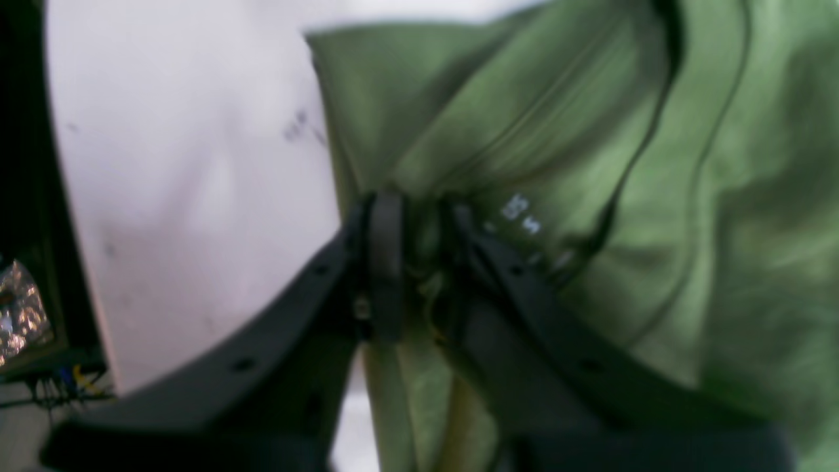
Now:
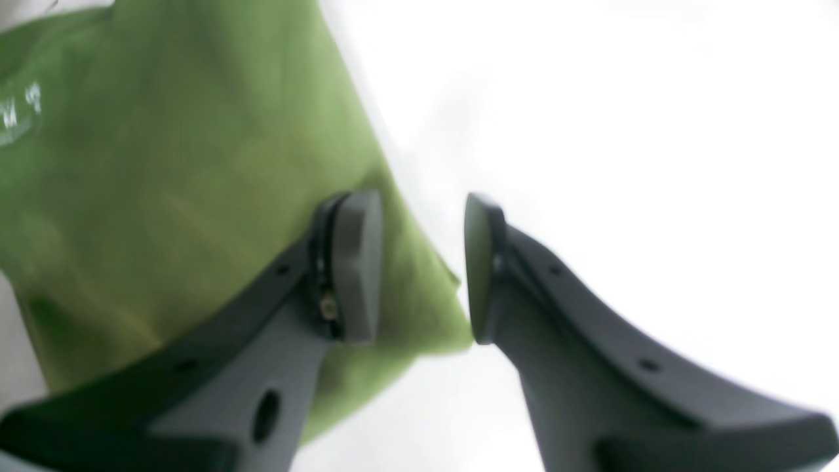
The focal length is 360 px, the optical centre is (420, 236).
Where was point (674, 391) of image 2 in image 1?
on the gripper
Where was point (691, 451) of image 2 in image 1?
on the gripper
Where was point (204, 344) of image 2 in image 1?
on the gripper
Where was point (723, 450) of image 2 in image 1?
on the gripper
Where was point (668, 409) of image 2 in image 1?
on the gripper
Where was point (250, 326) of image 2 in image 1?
on the gripper
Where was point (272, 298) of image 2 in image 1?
on the gripper
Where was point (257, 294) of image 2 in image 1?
on the gripper
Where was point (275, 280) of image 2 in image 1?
on the gripper
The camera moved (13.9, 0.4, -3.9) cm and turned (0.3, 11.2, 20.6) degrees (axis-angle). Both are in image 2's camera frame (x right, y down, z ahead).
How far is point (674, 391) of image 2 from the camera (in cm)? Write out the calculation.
Match in image 1: it moves with the camera, so can't triangulate
Estimated depth ≈ 4.9 cm
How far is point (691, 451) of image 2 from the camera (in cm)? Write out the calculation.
Match in image 1: it moves with the camera, so can't triangulate
Estimated depth ≈ 4.0 cm
